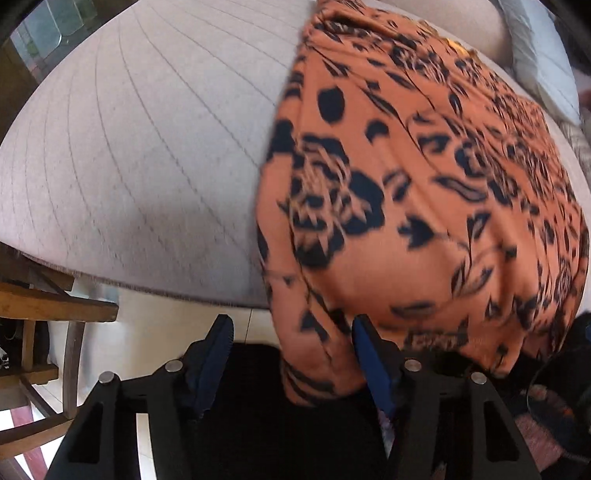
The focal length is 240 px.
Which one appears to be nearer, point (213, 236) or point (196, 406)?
point (196, 406)

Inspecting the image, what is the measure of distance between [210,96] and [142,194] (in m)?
0.098

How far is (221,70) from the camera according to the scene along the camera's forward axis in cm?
18.1

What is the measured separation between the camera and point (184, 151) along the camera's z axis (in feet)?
0.486

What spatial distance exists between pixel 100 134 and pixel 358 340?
259 millimetres

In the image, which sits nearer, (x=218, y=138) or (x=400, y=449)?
(x=400, y=449)

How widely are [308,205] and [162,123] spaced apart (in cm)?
13.5

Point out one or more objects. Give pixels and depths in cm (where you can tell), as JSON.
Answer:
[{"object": "orange floral garment", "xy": [428, 192]}, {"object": "bed", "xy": [142, 152], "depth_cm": 14.7}]

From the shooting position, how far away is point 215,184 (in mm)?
144

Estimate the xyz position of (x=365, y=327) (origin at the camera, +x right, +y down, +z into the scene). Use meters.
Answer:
(0.030, 0.036, 0.094)

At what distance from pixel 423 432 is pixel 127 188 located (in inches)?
8.01

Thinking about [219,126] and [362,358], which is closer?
[362,358]

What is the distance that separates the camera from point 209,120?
15.7cm

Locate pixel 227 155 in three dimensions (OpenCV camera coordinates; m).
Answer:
(-0.045, -0.057, 0.149)

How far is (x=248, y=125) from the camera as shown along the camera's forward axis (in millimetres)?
158

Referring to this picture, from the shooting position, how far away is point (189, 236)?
5.65 inches

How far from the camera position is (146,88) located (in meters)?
0.171

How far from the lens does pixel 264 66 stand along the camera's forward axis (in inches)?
7.38
